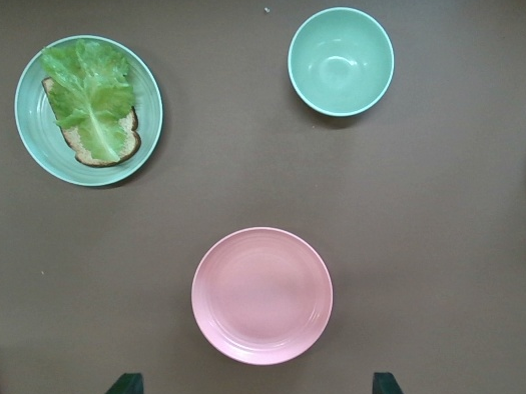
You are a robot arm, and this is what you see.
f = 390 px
1. Getting the blue plate at x=43, y=140 to the pink plate at x=261, y=290 means moving it which way on screen, right or left?
right
2. The gripper's maximum opening is 30 cm. Is the pink plate at x=261, y=290 too wide to go between the fingers?
no
3. In the image, going from the blue plate at x=43, y=140 to the pink plate at x=261, y=290, is the direction up or down?
down
